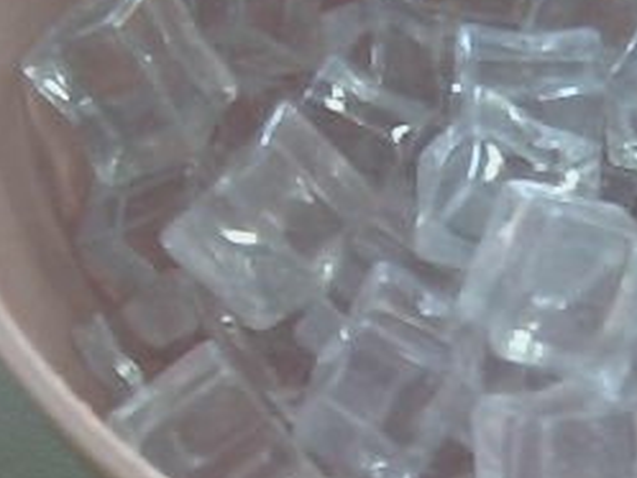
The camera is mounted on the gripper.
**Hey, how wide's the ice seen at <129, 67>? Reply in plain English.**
The ice seen at <129, 67> measures 1.0 in across.

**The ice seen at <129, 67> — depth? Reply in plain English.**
From the lens, the ice seen at <129, 67> is about 7.3 in away.

